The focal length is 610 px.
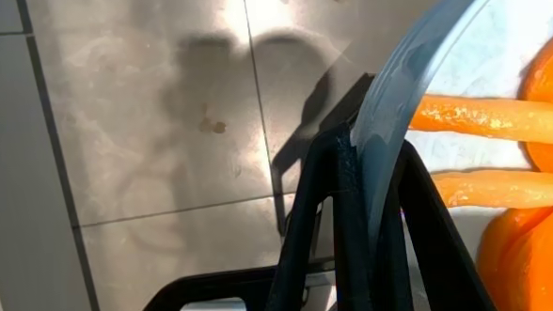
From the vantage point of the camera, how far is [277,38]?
111.0 centimetres

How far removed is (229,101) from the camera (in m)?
1.130

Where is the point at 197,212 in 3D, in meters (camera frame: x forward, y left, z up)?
(1.173, 0.150, -0.110)

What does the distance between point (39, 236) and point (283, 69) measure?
500 millimetres

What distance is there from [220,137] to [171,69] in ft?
0.495

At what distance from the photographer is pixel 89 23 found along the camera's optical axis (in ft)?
3.568

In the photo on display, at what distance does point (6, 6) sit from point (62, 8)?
5.99 inches

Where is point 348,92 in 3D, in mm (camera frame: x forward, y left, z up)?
(1136, -134, 116)

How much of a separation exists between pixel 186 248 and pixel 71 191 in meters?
0.239

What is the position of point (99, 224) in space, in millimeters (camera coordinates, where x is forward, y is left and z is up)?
(1169, 333, -130)

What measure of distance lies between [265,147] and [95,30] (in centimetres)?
36.2

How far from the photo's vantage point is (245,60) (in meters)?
1.116

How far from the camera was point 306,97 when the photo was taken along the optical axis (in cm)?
113.6

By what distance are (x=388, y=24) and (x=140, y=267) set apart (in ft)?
2.151

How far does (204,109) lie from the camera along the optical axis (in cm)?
113.1

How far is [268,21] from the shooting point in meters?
1.103

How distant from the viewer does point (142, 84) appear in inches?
43.95

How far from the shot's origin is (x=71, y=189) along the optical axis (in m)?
1.152
